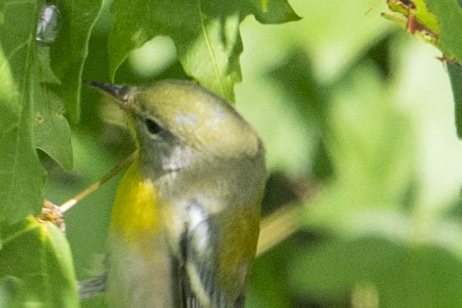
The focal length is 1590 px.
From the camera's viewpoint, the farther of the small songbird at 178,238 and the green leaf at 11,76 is the small songbird.
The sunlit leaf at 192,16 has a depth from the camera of 40.2 cm.
